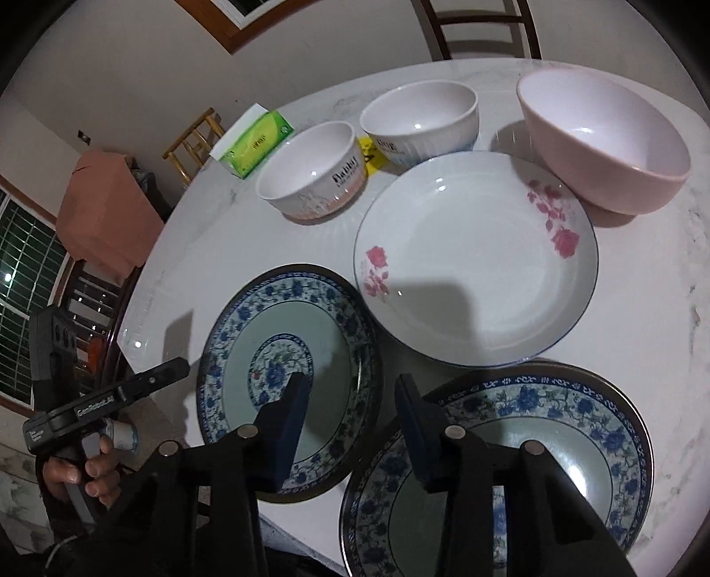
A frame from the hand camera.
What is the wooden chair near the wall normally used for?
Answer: It is normally used for sitting on.
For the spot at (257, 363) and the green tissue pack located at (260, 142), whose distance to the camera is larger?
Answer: the green tissue pack located at (260, 142)
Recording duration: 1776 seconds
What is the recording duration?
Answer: The recording duration is 1776 seconds.
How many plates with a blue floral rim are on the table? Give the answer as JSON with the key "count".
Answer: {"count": 2}
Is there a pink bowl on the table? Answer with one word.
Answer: Yes
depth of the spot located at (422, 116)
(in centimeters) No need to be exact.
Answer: 24 cm
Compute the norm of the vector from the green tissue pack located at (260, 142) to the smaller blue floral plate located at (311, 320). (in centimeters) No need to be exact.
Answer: 37 cm
